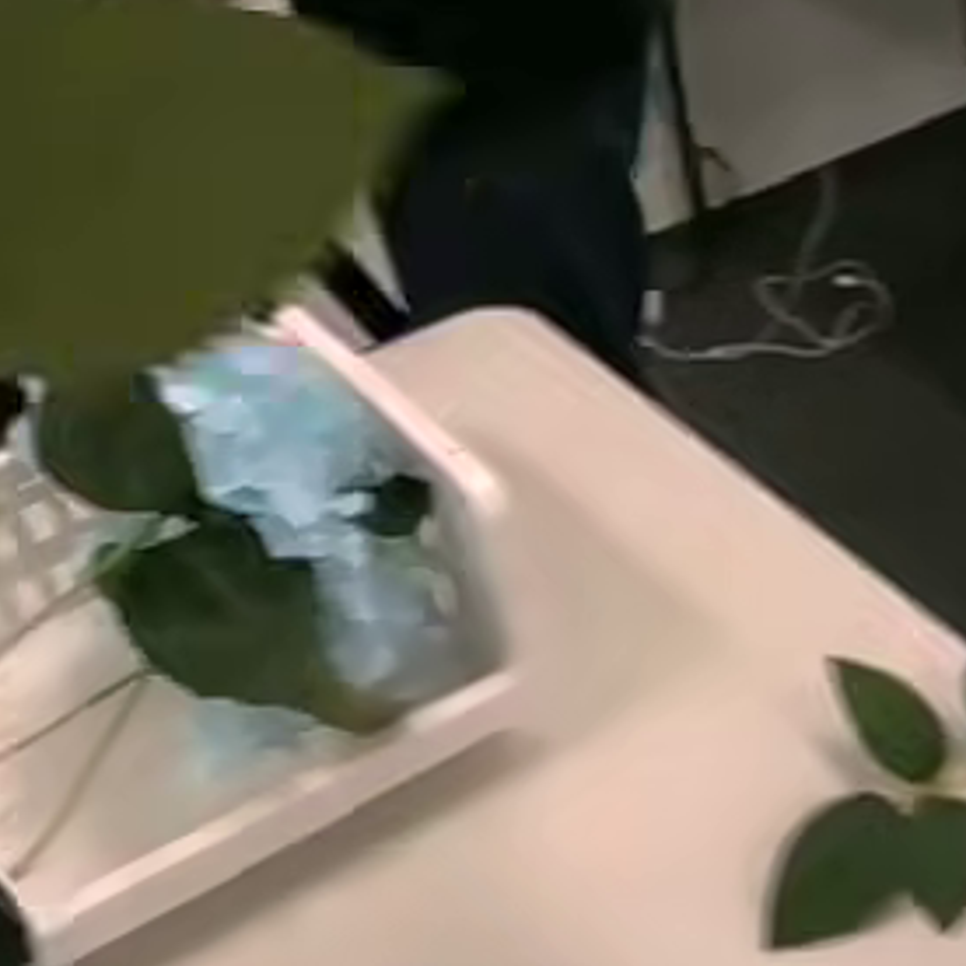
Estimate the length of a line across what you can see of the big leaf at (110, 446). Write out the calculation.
Physical size ~ 6.6 cm
Edges: (36, 446), (183, 446)
Apparent size = 183 - 36 = 147 px
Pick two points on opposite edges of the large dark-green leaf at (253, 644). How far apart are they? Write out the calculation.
Physical size ~ 6.6 cm
Edges: (184, 685), (320, 606)
Apparent size = sqrt((320 - 184)**2 + (685 - 606)**2) = 157 px
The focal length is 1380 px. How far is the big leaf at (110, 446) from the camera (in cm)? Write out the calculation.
Depth = focal length * physical size / apparent size = 1380 * 6.6 / 147 = 62.0 cm
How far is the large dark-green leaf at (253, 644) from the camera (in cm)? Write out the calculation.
Depth = focal length * physical size / apparent size = 1380 * 6.6 / 157 = 58.0 cm
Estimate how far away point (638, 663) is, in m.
0.646
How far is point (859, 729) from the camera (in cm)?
54.9
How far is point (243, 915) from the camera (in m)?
0.582
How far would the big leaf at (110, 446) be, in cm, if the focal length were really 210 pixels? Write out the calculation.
Depth = focal length * physical size / apparent size = 210 * 6.6 / 147 = 9.4 cm
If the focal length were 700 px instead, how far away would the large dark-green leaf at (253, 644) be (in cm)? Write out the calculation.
Depth = focal length * physical size / apparent size = 700 * 6.6 / 157 = 29.4 cm
